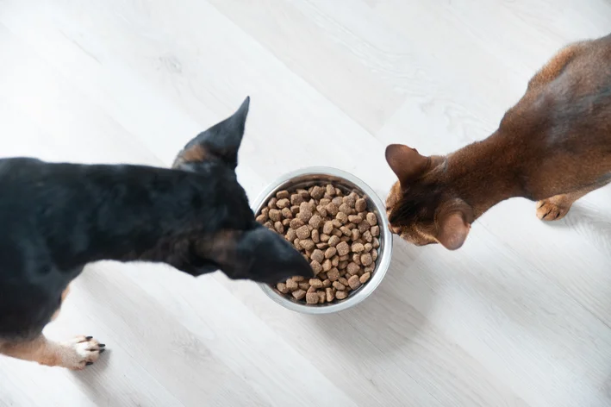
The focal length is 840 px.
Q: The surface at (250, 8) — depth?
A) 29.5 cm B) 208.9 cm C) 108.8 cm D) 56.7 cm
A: C)
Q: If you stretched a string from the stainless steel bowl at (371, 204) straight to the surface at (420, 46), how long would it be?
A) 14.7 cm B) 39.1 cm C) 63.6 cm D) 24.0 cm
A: D)
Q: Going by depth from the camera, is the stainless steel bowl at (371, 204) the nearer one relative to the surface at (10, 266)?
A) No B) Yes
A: A)
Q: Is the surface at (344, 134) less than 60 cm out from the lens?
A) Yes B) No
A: B)
